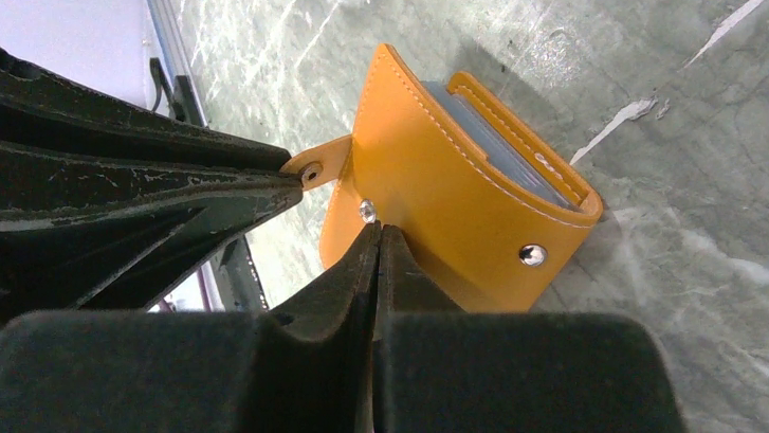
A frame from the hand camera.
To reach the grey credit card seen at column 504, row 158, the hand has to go right.
